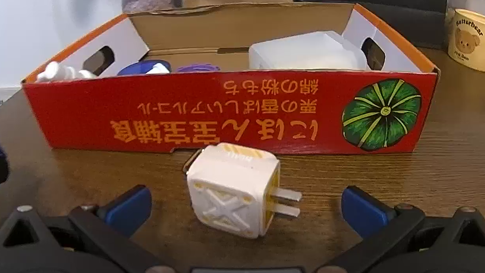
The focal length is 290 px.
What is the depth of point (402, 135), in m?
0.193
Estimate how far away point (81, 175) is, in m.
0.203
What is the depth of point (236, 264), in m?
0.142
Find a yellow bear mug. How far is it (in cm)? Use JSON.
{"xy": [477, 36], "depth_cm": 31.9}
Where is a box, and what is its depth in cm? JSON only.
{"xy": [280, 112], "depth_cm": 18.9}
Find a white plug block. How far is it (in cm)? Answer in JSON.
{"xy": [234, 189], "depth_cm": 13.7}
